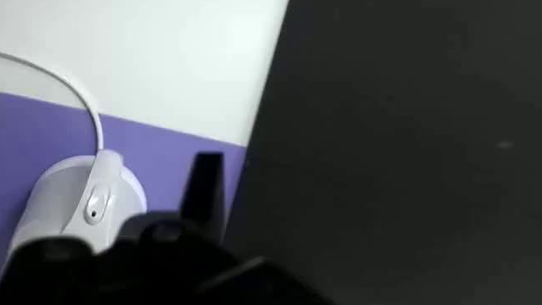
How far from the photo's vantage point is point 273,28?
701 millimetres

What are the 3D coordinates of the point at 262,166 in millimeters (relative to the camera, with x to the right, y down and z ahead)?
(-10, 17, 761)

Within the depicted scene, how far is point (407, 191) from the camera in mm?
804

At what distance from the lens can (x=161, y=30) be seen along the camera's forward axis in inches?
26.90

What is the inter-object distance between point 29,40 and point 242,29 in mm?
233

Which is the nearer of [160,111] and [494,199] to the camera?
[160,111]

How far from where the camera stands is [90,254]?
112 mm

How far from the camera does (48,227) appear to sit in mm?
592

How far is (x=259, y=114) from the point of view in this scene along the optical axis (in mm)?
736

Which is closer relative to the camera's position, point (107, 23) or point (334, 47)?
point (107, 23)

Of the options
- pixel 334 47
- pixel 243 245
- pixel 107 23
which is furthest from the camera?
pixel 243 245

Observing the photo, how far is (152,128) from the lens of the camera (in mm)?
724

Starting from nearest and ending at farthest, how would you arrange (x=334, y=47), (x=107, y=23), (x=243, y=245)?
(x=107, y=23)
(x=334, y=47)
(x=243, y=245)

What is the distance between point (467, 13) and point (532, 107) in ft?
0.526

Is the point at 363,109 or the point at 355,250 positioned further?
the point at 355,250

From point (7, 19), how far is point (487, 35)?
0.554 m

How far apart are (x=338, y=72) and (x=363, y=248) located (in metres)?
0.246

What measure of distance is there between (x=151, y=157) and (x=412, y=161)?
0.328m

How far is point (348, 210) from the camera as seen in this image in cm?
80.1

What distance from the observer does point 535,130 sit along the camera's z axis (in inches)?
31.44

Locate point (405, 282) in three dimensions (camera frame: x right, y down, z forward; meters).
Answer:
(0.184, 0.178, 0.857)

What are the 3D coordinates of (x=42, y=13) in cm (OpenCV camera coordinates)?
(-24.7, -15.0, 65.9)

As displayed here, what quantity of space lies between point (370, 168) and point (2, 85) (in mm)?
447
